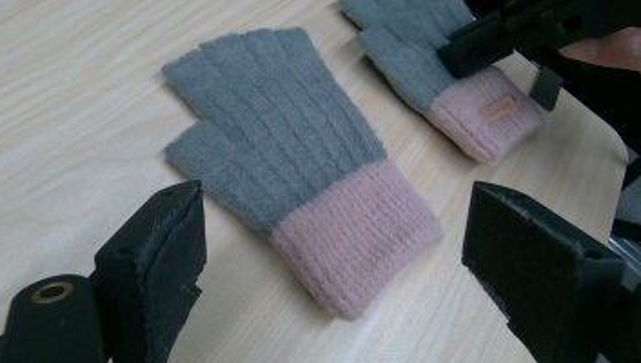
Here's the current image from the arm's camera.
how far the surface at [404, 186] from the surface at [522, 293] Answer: They're about 5.0 in apart.
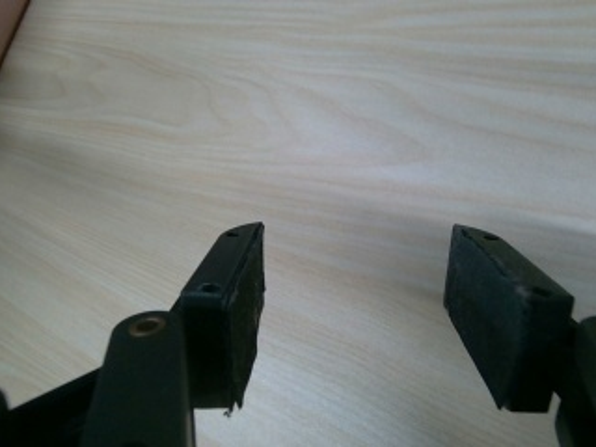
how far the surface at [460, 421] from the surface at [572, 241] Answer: They're about 2.6 in apart.
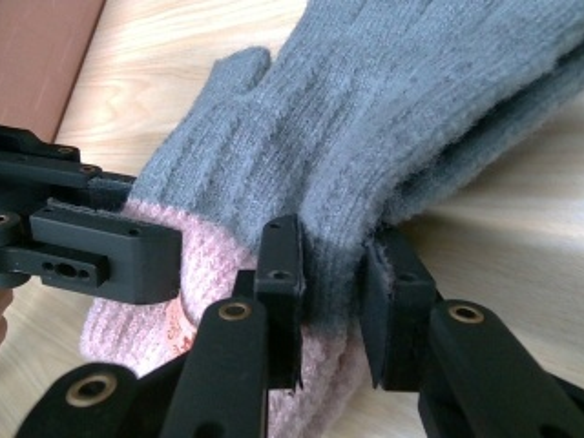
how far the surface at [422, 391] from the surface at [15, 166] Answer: They're about 5.9 in apart.
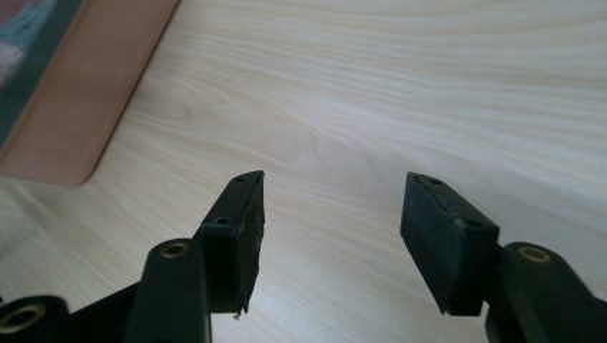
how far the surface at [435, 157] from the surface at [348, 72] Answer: They're about 3.4 in apart.
